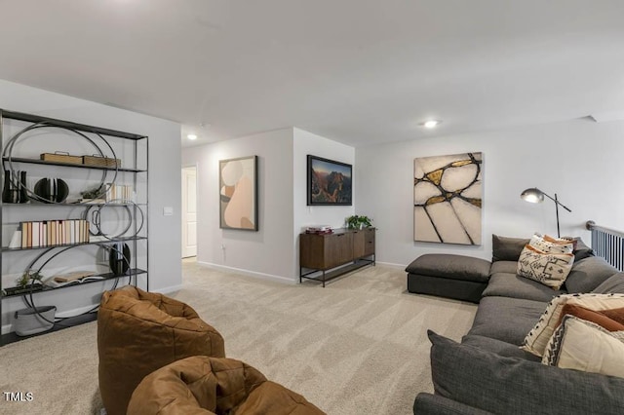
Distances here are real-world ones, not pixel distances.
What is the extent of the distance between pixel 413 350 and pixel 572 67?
2758 millimetres

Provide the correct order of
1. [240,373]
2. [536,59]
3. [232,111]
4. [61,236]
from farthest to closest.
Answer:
[232,111] → [61,236] → [536,59] → [240,373]

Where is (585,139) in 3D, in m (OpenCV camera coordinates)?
(3.78, -0.94, 4.09)

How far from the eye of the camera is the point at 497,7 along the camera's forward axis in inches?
69.1

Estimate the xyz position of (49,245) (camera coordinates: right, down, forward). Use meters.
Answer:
(-2.49, 0.36, 2.80)

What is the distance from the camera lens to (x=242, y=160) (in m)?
4.95

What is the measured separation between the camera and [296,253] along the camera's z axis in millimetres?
4484

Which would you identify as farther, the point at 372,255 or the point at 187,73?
the point at 372,255

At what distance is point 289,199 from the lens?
14.6 feet

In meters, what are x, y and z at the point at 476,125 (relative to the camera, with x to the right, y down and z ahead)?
(2.42, -1.22, 4.37)

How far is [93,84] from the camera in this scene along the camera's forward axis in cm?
285

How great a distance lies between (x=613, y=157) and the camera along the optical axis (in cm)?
395

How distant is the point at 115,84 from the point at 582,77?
14.4 ft

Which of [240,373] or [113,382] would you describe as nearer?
[240,373]

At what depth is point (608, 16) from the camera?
72.2 inches

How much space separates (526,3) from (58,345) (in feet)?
14.0

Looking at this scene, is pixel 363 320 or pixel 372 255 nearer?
pixel 363 320

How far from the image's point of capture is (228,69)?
8.36ft

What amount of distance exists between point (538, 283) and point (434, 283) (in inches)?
46.7

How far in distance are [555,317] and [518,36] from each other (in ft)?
6.18

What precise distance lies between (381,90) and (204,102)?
77.6 inches

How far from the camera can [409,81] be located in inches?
111

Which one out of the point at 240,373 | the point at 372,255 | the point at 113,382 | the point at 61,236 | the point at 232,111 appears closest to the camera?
the point at 240,373
